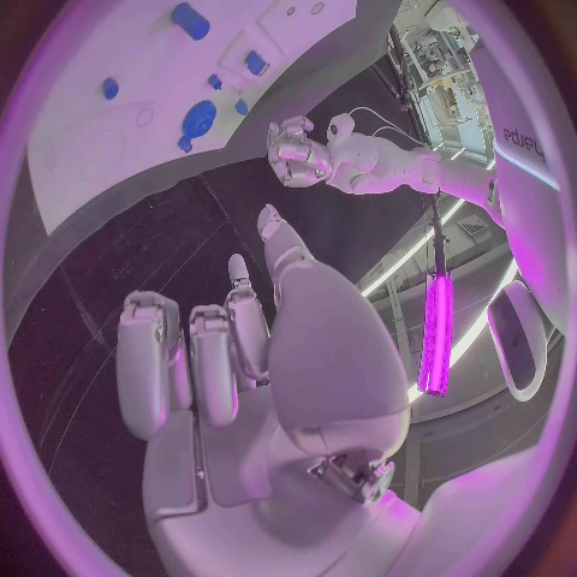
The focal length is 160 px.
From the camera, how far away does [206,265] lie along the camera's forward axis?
0.819 meters

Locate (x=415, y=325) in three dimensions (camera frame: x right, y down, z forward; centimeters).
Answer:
(228.2, 50.8, 222.9)

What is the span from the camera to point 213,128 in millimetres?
245

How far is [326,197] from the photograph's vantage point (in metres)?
1.046

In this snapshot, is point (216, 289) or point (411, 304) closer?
point (216, 289)

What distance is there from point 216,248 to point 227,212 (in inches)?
9.91

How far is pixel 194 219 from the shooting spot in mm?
772

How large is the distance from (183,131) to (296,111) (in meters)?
0.459

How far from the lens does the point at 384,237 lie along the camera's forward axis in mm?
1222

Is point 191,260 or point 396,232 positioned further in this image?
point 396,232

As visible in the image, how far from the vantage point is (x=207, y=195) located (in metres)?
0.843

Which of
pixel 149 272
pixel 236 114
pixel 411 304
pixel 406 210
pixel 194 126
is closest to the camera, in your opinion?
pixel 194 126

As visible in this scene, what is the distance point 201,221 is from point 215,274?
0.831ft

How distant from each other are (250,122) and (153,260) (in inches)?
25.16

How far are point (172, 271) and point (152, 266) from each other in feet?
0.346

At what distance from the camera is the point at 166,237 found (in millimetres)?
656

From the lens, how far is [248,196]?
0.976 m

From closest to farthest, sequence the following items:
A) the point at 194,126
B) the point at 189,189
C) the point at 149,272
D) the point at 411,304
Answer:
the point at 194,126, the point at 149,272, the point at 189,189, the point at 411,304

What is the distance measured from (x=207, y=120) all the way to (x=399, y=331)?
2.813 meters

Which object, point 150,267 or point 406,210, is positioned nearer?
point 150,267

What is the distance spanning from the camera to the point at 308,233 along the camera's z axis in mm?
1149

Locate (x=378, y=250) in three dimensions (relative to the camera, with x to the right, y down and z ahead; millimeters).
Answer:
(831, -266, 1266)

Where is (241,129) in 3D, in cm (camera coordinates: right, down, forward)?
(-10.8, -32.9, 33.3)
